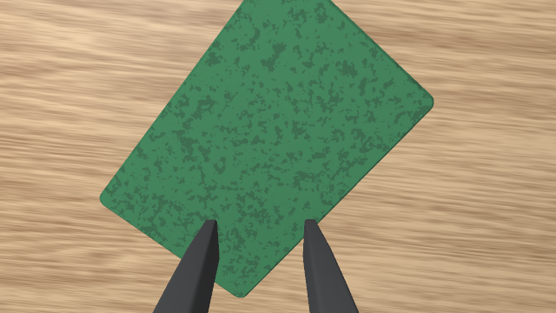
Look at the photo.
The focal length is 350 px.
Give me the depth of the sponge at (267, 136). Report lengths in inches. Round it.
5 in

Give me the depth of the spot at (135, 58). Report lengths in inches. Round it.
6 in

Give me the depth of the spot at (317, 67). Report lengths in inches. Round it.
4 in

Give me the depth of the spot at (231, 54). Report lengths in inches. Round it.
4 in

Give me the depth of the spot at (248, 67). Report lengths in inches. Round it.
4 in

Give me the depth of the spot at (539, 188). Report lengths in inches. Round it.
6 in

